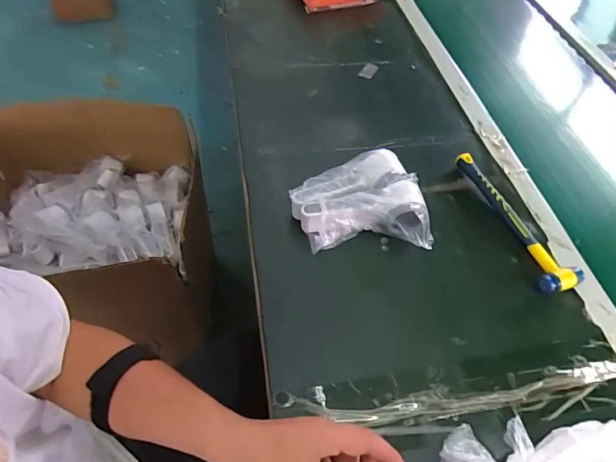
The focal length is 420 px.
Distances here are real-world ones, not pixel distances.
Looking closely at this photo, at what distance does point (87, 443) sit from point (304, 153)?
0.48m

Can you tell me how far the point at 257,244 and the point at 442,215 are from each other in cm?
26.6

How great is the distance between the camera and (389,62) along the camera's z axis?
81.9 centimetres

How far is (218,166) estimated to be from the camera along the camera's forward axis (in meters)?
1.80

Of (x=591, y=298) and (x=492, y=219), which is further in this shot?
(x=492, y=219)

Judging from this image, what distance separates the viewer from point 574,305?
20.71 inches

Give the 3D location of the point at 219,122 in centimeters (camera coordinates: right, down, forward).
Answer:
(-36.0, -44.1, 170.9)

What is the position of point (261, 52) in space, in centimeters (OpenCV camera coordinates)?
(-9.0, -34.5, 81.3)

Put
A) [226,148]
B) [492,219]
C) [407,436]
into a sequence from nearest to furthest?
[407,436] < [492,219] < [226,148]

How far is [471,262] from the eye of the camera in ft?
1.82

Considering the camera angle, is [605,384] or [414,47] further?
[414,47]

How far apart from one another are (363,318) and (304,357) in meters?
0.09

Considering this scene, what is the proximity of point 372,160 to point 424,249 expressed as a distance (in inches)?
5.53

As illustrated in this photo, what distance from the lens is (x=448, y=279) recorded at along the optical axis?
54.1 cm

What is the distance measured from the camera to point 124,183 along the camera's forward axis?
101.7 centimetres

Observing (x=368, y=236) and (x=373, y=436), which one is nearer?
(x=373, y=436)

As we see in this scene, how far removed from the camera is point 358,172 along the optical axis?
0.58m

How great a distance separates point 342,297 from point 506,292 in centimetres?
20.7

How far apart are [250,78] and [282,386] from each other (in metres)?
0.60

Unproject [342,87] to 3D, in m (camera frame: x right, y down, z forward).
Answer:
(0.064, -0.267, 0.783)

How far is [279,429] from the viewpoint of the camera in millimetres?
333

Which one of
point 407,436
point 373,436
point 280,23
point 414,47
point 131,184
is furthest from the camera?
point 131,184

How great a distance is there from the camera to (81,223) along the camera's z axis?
0.83 metres
